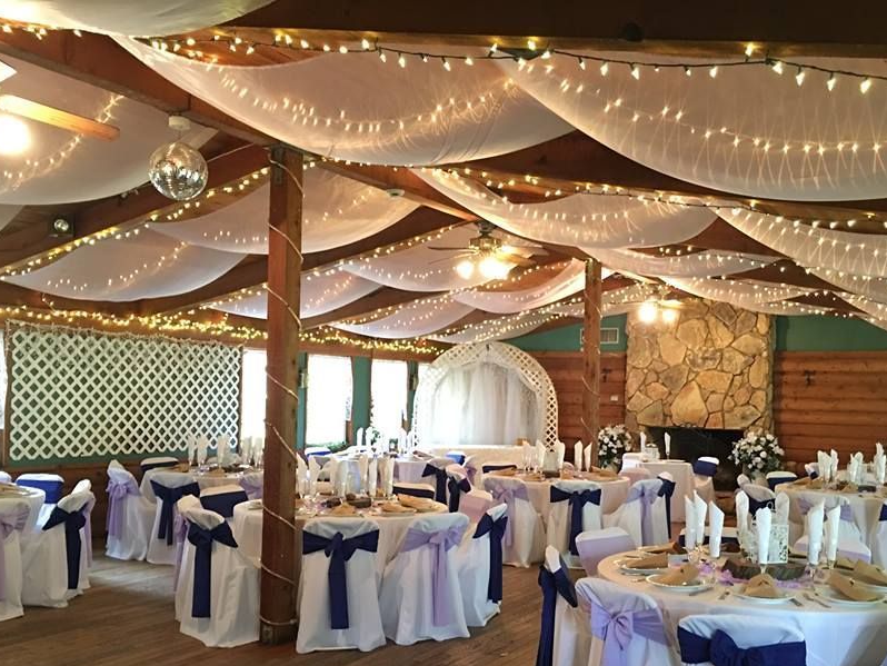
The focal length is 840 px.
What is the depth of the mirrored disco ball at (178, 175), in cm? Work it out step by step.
Edges: (178, 141), (178, 201)
Actual size ≈ 26.3 cm
Size in pixels = 201 - 141 = 60 px
Distance from the camera = focal length · actual size / size in pixels = 840 · 26.3 / 60 = 368.2 cm
